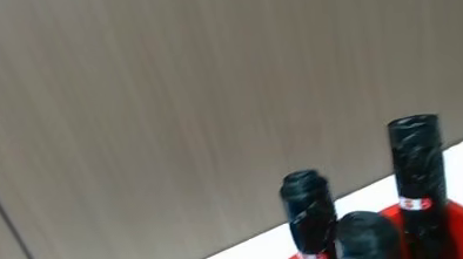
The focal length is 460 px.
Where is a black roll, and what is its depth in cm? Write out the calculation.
Pixel: (414, 135)
Opposite edges: (400, 206), (445, 199)
Size in pixels = √((445 - 400)² + (206 - 199)²) = 46 px
Real size ≈ 4.1 cm
Depth = focal length × real size / size in pixels = 460 × 4.1 / 46 = 41.0 cm
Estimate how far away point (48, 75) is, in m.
0.469
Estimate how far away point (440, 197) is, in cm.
42.3
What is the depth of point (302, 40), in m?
0.550
